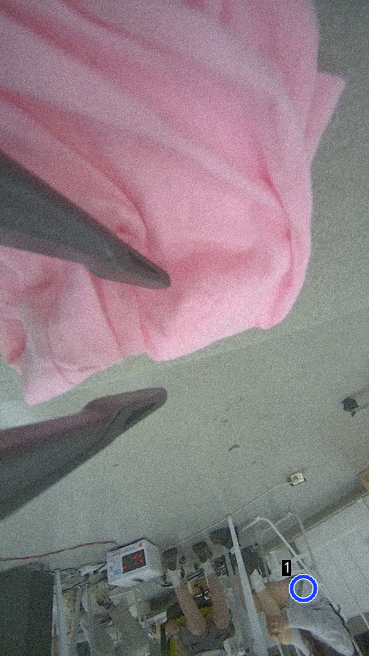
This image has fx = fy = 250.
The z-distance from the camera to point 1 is 1.38 m.
